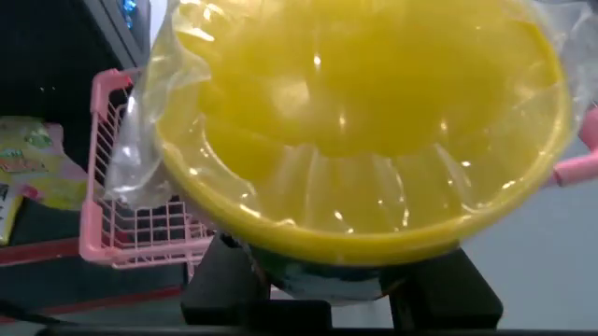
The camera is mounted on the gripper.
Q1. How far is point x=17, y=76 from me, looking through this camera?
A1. 560 mm

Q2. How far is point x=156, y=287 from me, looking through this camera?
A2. 894 mm

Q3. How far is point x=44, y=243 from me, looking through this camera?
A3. 565 mm

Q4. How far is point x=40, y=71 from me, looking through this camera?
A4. 556 mm

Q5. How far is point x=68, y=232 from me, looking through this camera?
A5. 578 mm

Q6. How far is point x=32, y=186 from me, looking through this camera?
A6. 505 mm

